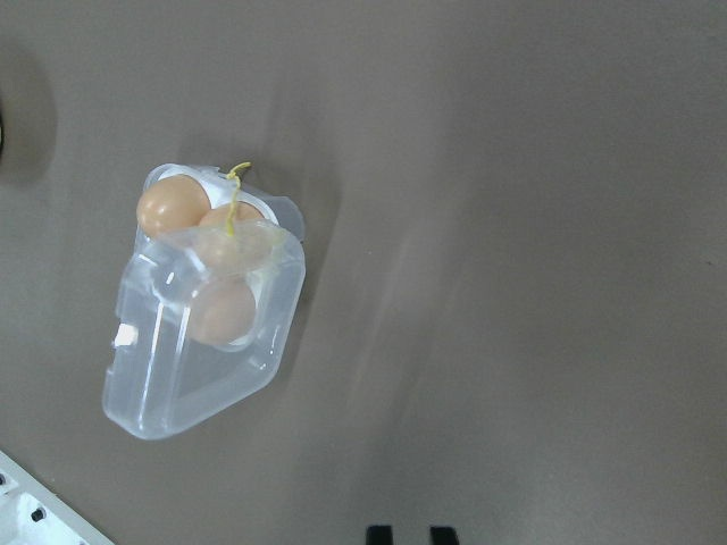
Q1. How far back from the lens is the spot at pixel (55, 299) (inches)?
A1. 17.8 in

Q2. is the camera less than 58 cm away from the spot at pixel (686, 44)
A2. Yep

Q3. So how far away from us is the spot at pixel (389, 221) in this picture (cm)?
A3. 31.0 cm

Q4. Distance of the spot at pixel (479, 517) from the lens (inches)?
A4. 12.8 in

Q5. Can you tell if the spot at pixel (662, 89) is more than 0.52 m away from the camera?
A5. Nope

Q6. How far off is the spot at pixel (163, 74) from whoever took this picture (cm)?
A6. 35.6 cm

